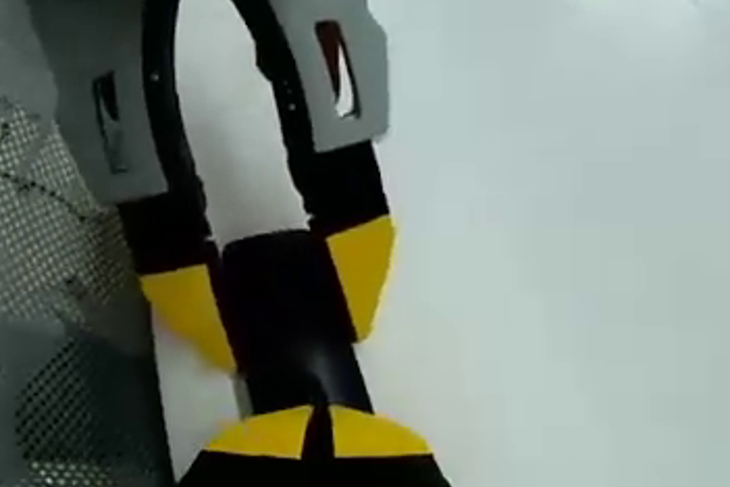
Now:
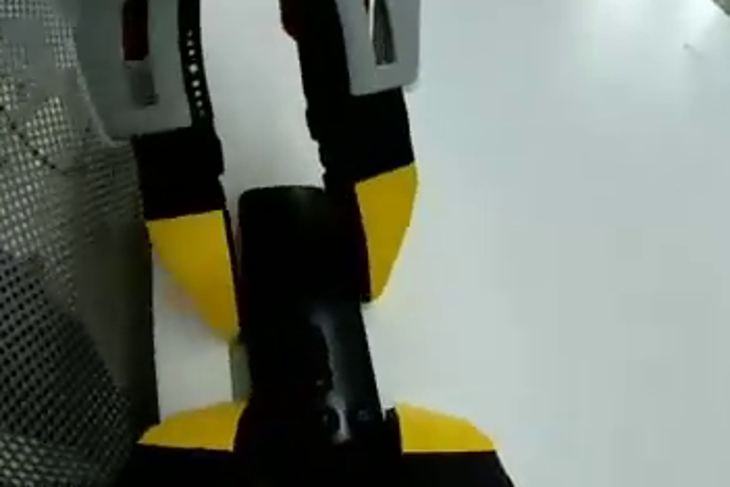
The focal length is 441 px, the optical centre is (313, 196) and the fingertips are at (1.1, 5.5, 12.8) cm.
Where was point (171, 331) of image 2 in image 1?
[178, 368]
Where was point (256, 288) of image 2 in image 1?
[247, 327]
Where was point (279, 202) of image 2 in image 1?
[263, 252]
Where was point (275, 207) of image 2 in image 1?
[258, 256]
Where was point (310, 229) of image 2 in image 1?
[292, 278]
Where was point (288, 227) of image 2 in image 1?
[271, 276]
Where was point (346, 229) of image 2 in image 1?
[324, 279]
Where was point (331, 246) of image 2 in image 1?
[312, 294]
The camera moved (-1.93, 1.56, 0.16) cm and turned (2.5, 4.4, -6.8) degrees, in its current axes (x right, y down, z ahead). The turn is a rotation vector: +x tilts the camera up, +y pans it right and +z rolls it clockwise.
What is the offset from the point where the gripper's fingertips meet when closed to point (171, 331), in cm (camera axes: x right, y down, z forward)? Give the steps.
In image 1: (178, 368)
Lens distortion: too large to triangulate
Estimated depth: about 13.6 cm
Right of the camera: about -4.7 cm
Down from the camera: about 4.5 cm
Offset = (right, down, depth) - fingertips = (-4.7, 4.5, 13.6) - (1.1, 5.5, 12.8) = (-5.8, -1.0, 0.8) cm
Between the fingers? no
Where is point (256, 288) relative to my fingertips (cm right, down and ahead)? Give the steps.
In image 1: (247, 327)
Lens distortion: small
With the camera's turn undone = (247, 327) rotated by (-2.5, -4.4, 6.8) degrees = (194, 339)
Shift in x = 194 - 256 = -62 px
Pixels from centre = 194 - 313 = -119 px
Depth = (focal length * move right - pixels from centre * move ahead) / shift = (441 * (-1.93) - (-119) * 0.16) / (-62) = (-851.13 - (-19.04)) / (-62) = -832.09 / (-62) = 13.4 cm
Right of the camera = (x - centre x) * depth / focal length = (256 - 313) * 13.4 / 441 = -1.7 cm
Down from the camera = (y - centre y) * depth / focal length = (288 - 196) * 13.4 / 441 = 2.8 cm
Offset = (right, down, depth) - fingertips = (-1.7, 2.8, 13.4) - (1.1, 5.5, 12.8) = (-2.8, -2.7, 0.6) cm
Between the fingers? no
